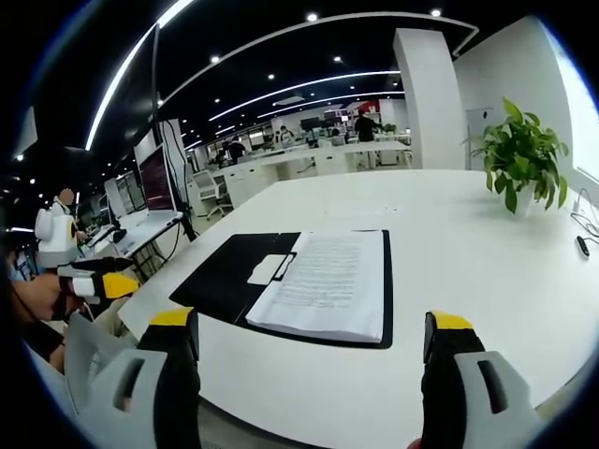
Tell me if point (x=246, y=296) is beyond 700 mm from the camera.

Nope

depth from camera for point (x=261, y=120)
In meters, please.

Looks like 5.511 m.

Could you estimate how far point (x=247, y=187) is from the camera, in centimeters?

Maybe 277.2 cm.

